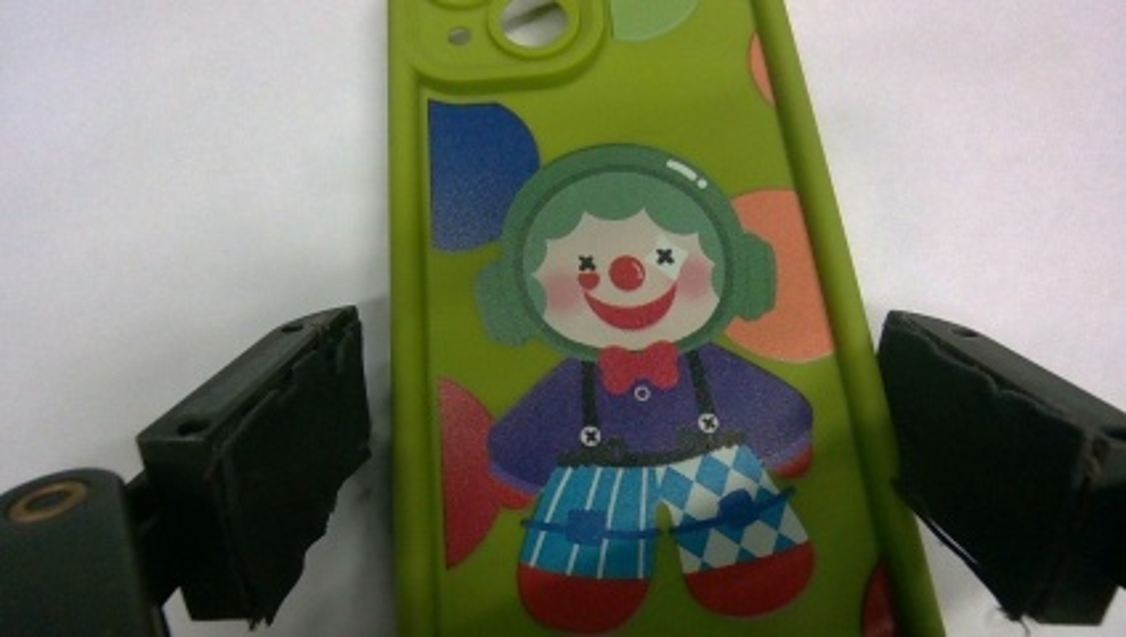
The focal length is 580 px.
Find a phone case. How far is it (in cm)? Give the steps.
Location: (646, 444)
Edge pixels: (394, 317), (864, 317)
Apparent size = 864 - 394 = 470 px
Actual size ≈ 7.5 cm
Depth = focal length · actual size / apparent size = 580 · 7.5 / 470 = 9.3 cm
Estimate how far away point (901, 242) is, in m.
0.107
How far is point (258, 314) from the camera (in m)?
0.104
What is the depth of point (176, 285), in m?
0.106
